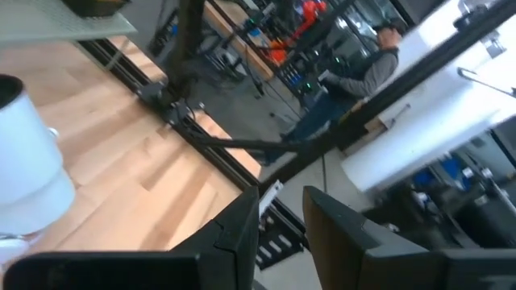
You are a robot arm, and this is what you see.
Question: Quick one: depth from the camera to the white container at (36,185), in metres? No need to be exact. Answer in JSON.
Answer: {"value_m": 0.27}

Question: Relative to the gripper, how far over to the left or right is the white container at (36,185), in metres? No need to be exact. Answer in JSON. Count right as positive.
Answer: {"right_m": -0.24}

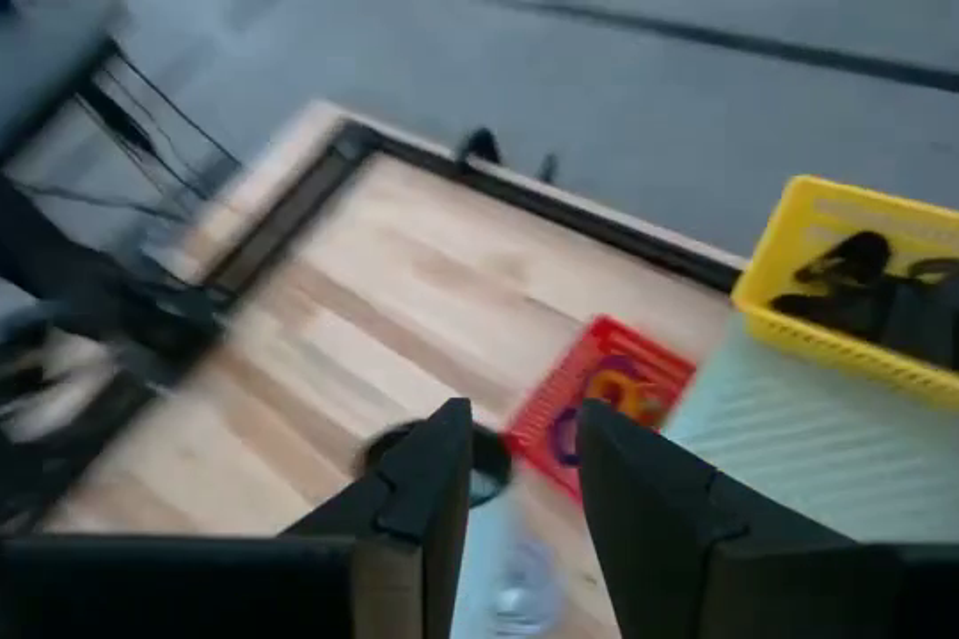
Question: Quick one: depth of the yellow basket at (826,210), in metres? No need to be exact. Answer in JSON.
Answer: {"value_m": 0.38}

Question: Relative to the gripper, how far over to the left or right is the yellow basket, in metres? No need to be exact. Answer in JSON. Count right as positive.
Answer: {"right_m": 0.23}

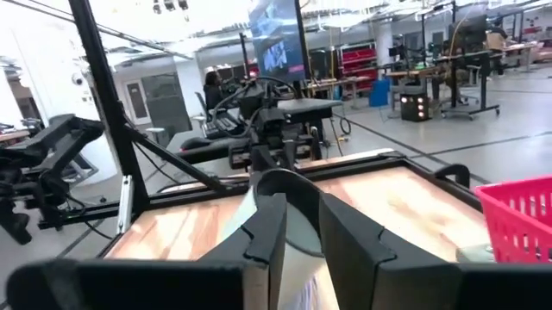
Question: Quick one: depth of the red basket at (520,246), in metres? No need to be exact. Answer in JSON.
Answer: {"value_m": 0.16}

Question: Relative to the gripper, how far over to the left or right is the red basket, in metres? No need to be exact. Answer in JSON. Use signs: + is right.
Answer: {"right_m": 0.13}

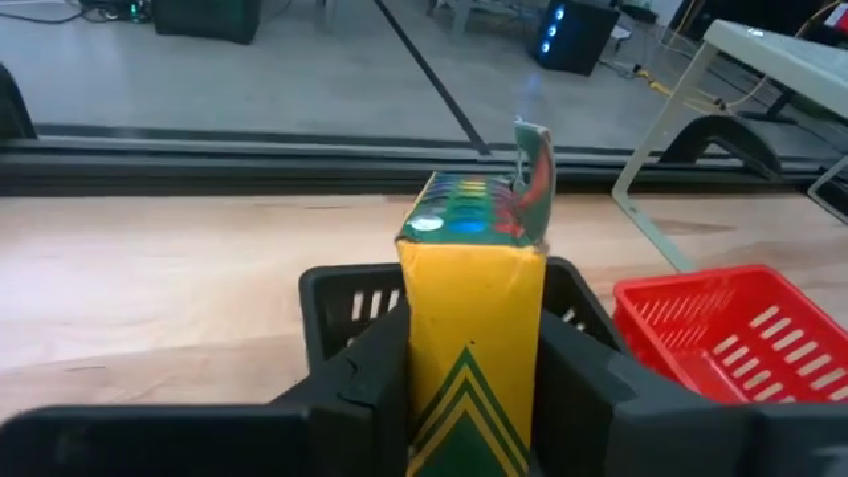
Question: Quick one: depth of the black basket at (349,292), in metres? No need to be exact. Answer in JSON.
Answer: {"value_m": 0.16}

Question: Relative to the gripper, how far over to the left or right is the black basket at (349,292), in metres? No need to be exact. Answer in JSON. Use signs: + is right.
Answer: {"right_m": -0.04}

